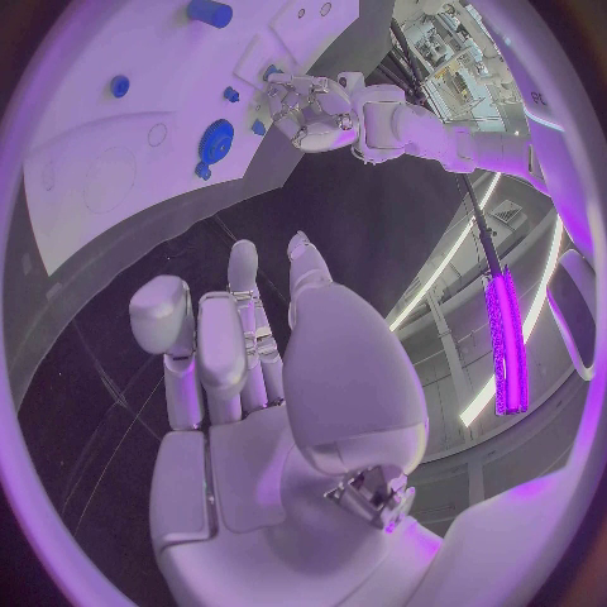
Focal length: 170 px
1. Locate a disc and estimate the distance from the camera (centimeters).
<215, 138>, 18.3 cm
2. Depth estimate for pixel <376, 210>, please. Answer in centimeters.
99.9 cm
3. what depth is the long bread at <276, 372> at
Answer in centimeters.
The camera can't see the long bread from here.
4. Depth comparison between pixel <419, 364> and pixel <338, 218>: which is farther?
pixel <419, 364>
